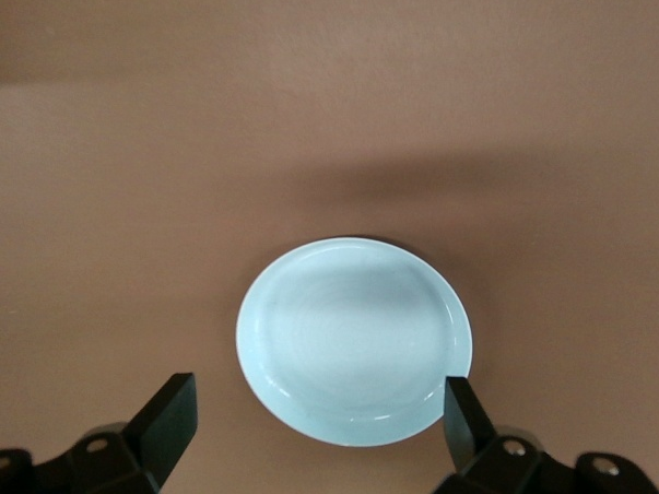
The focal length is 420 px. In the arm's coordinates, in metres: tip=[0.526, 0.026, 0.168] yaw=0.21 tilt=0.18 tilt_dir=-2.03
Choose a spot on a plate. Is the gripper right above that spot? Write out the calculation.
Plate: at (353, 336)
Spot straight below the gripper: (360, 256)
Gap right in the image ≈ -0.007 m
Gap up in the image ≈ -0.069 m
Image right, in the arm's axes = (cos(yaw), sin(yaw)) = (cos(0.21), sin(0.21)) = (0.978, 0.208)
Image up, in the arm's axes = (-sin(yaw), cos(yaw)) = (-0.208, 0.978)
Move = gap right · image right + gap up · image up = -0.007 · (0.978, 0.208) + (-0.069) · (-0.208, 0.978) = (0.008, -0.069) m
Goal = tip + move = (0.526, 0.026) + (0.008, -0.069) = (0.534, -0.043) m
Length of the move = √(0.008² + (-0.069)²) = 0.069 m
Lined up (within 0.02 m)? 0.069 ≥ 0.02, so no
